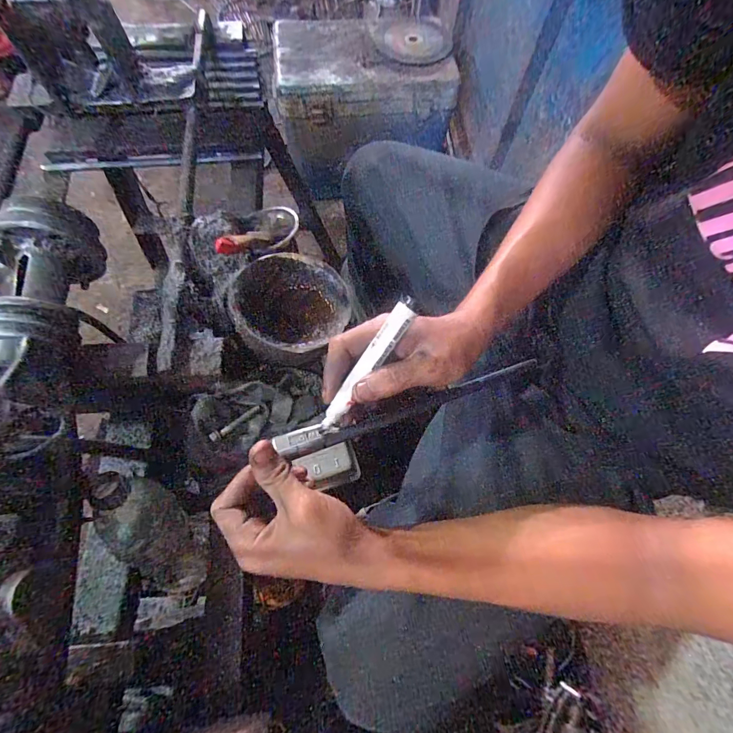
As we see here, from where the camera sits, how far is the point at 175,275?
0.387 meters

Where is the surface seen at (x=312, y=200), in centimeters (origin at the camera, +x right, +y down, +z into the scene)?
(-9.6, -29.4, 68.0)

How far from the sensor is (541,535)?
29.8 centimetres

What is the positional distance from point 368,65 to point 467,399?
1057 millimetres

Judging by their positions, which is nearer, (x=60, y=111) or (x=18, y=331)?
(x=18, y=331)

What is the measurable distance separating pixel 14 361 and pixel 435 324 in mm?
331

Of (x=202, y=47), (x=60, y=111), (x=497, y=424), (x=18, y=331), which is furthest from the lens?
(x=202, y=47)

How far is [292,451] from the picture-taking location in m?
0.298

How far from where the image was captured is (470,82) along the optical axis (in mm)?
1032

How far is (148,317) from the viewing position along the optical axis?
1.655ft

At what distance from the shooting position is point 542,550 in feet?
0.950

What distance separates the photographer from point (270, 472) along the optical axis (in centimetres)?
27.1

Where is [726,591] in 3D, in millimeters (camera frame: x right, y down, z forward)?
(215, 134, 230)

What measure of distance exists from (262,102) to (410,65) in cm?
69.1

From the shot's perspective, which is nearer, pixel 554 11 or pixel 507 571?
pixel 507 571

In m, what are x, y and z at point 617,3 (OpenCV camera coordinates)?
(0.416, -0.600, 0.635)

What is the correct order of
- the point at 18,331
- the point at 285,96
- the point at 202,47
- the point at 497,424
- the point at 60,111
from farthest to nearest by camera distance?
the point at 285,96 → the point at 202,47 → the point at 60,111 → the point at 497,424 → the point at 18,331

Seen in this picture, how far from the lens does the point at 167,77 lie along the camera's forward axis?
0.464m

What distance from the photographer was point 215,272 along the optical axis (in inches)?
16.26

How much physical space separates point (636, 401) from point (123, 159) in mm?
713

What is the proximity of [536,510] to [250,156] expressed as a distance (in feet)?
1.897

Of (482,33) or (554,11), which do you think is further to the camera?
(482,33)

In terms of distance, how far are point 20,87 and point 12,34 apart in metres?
0.059
